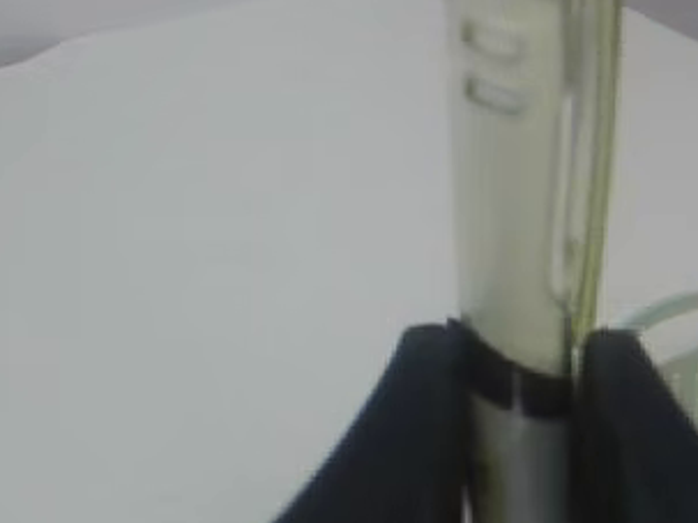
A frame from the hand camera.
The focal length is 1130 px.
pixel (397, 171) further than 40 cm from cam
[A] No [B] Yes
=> [B]
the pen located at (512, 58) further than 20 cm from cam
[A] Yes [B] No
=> [B]
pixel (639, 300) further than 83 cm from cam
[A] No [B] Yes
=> [A]
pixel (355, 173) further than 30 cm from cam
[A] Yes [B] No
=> [A]
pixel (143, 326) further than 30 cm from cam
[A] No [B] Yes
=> [B]
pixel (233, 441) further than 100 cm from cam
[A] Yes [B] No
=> [B]
